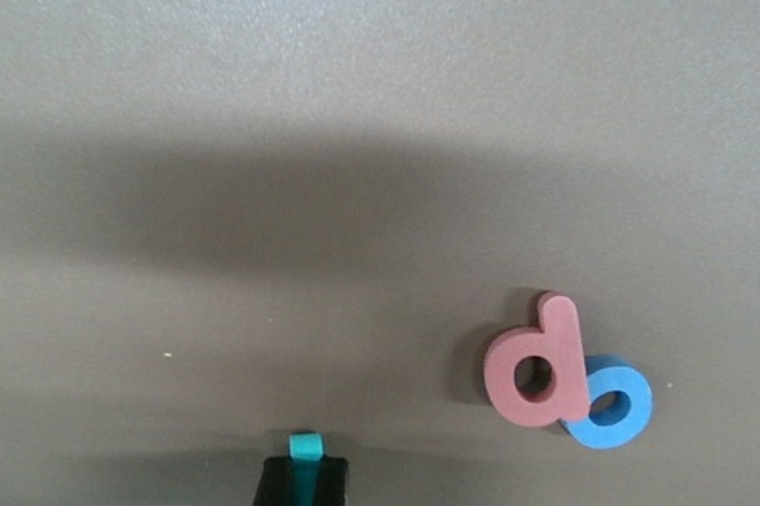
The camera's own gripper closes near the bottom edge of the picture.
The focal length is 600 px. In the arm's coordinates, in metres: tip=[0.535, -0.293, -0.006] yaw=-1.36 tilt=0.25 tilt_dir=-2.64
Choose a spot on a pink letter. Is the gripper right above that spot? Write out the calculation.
Pink letter: pixel (534, 375)
Where the gripper would land: (303, 493)
Error right in the picture ≈ 0.062 m
Error up in the picture ≈ 0.033 m
Picture right, in the arm's axes = (cos(yaw), sin(yaw)) = (cos(-1.36), sin(-1.36)) = (0.209, -0.978)
Picture up, in the arm's axes = (-sin(yaw), cos(yaw)) = (0.978, 0.209)
Move = error right × picture right + error up × picture up = 0.062 × (0.209, -0.978) + 0.033 × (0.978, 0.209) = (0.045, -0.054) m
Goal = tip + move = (0.535, -0.293) + (0.045, -0.054) = (0.580, -0.347) m
Distance to move = √(0.045² + (-0.054)²) = 0.070 m
Lined up (within 0.02 m)? 0.070 ≥ 0.02, so no
